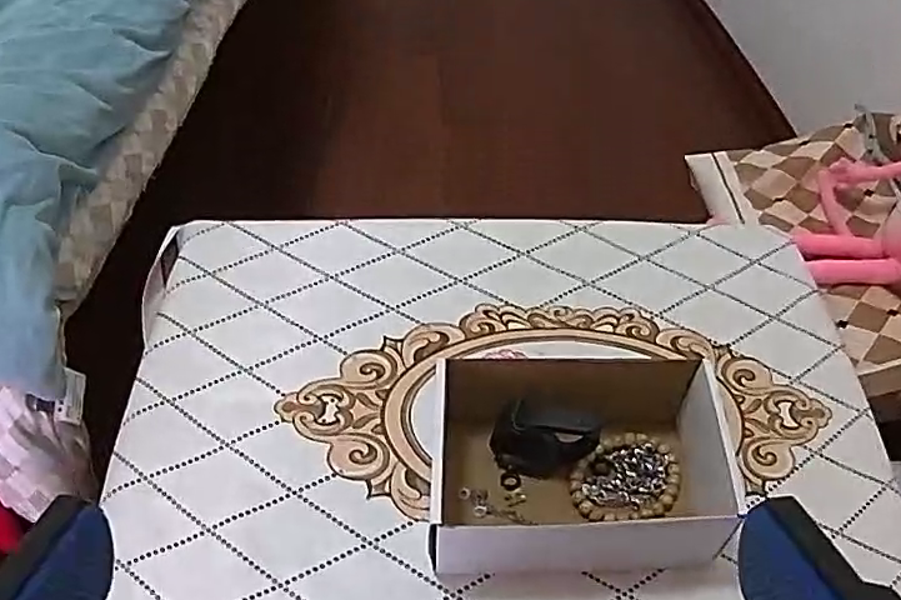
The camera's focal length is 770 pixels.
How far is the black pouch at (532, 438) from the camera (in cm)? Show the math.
Real span ≈ 6.8 cm
Edge pixels: (492, 433), (596, 447)
Apparent span = √((596 - 492)² + (447 - 433)²) = 105 px
Distance from the camera = focal length × real span / apparent span = 770 × 6.8 / 105 = 49.9 cm
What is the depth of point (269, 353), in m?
0.577
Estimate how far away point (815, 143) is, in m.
1.081
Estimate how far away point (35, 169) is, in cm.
57.9
